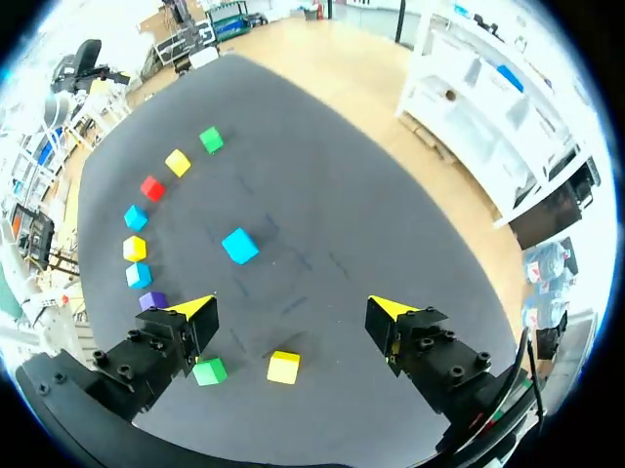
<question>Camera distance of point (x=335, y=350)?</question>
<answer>Approx. 21.5 centimetres.</answer>
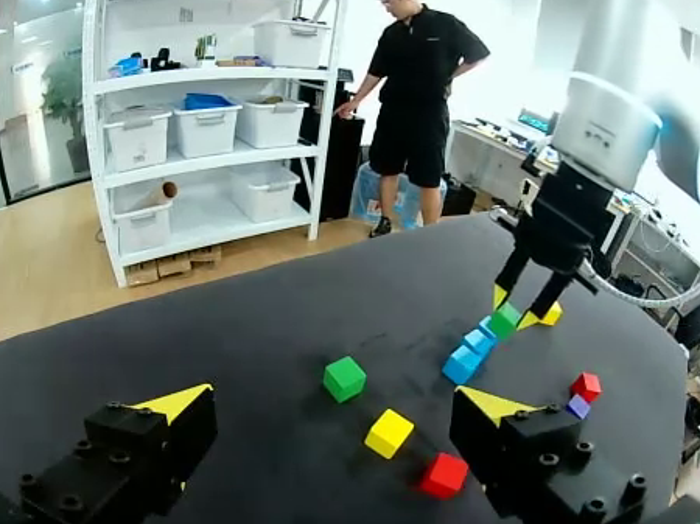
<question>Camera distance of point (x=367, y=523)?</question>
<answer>Approx. 20.6 centimetres.</answer>
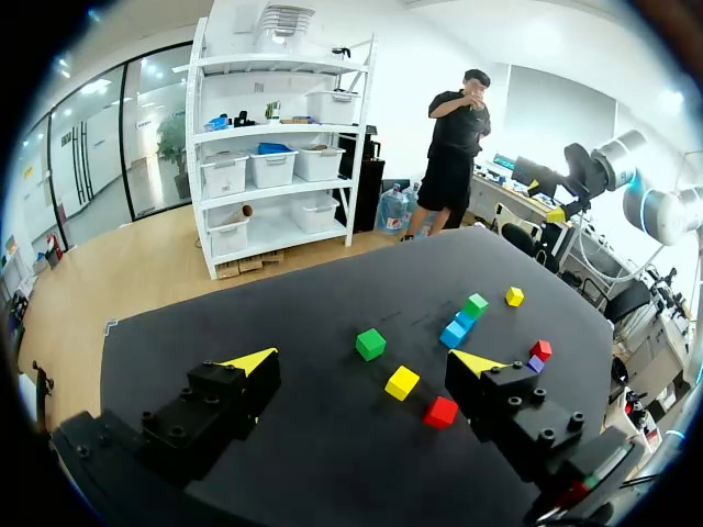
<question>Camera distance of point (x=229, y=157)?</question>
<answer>Approx. 108.5 centimetres.</answer>
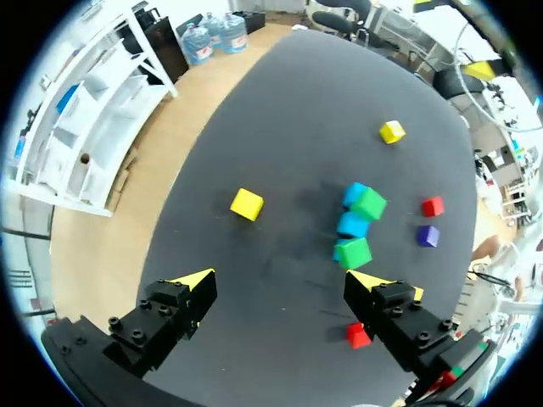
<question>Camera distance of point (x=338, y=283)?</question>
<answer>Approx. 23.3 centimetres.</answer>
